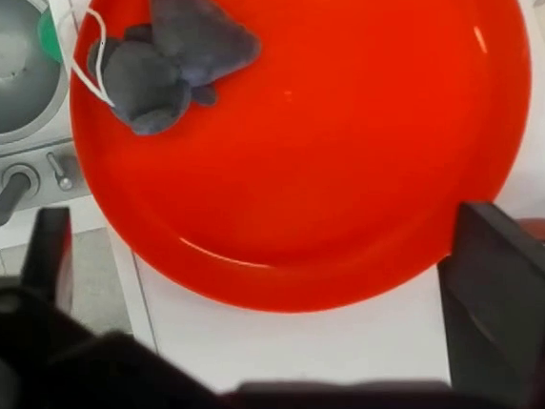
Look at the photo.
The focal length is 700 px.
Camera-wise, the surface at (71, 40) or the surface at (26, 295), which is closer? Answer in a sentence.
=> I'd say the surface at (26, 295).
I want the depth gap: how far behind the surface at (133, 391) is the surface at (358, 89) in inches? No need to be exact. Answer in a sentence.
=> The surface at (358, 89) sits 9 inches further back.
The surface at (372, 217) is how far from the camera in inches? No need to be exact. Tell me briefly.
=> Roughly 13 inches.
depth from camera for the surface at (231, 111)
[inches] No need to be exact. Tell me briefly.
=> Close to 12 inches.
